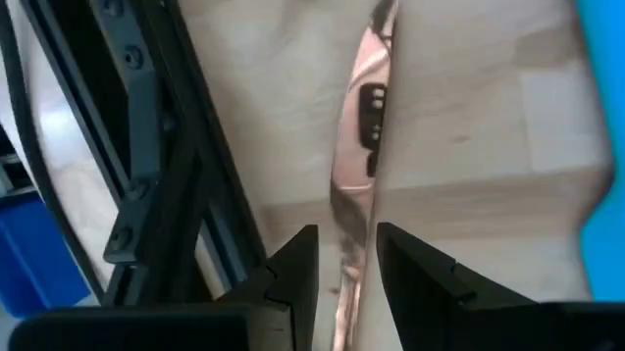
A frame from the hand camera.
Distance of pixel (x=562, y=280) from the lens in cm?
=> 11.9 cm
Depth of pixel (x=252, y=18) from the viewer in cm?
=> 14.2 cm
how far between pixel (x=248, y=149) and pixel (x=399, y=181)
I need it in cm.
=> 7.9 cm
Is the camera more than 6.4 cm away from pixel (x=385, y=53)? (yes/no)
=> yes
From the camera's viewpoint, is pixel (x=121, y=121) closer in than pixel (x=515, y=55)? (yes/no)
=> no
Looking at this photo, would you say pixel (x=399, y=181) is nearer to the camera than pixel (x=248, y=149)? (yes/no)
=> yes
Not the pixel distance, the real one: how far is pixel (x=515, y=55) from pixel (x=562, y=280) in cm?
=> 8.7 cm
